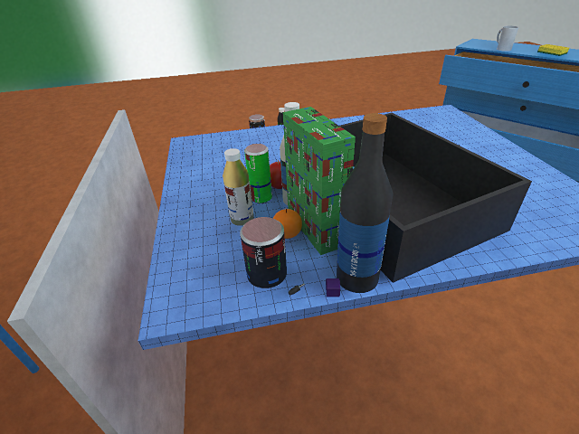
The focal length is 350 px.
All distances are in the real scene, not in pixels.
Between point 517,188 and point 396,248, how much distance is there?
0.267 meters

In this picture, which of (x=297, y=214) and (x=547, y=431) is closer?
(x=297, y=214)

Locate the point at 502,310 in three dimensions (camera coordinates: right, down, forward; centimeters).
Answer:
(92.4, 40.6, 151.5)

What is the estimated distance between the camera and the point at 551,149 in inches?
67.09

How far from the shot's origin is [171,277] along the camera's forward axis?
0.655m

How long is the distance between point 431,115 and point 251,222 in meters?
0.906

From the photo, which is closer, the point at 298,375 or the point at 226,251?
the point at 226,251

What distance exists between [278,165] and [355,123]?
22.8 centimetres

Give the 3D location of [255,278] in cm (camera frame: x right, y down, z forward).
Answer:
(-5.9, 10.8, 60.9)

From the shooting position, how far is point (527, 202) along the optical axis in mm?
794

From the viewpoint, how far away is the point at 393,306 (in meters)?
1.558

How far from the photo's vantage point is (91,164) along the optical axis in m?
0.805

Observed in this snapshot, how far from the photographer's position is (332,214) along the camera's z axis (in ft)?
2.082

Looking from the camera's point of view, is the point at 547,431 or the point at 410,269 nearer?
the point at 410,269

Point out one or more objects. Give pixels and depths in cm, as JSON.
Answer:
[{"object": "box", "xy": [317, 173], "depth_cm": 59.0}, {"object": "can", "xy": [259, 173], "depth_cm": 77.8}, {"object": "bottle", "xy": [237, 188], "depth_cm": 71.0}]

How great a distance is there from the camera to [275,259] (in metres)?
0.585

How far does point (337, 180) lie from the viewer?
1.948 ft

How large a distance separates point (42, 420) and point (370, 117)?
1509 mm
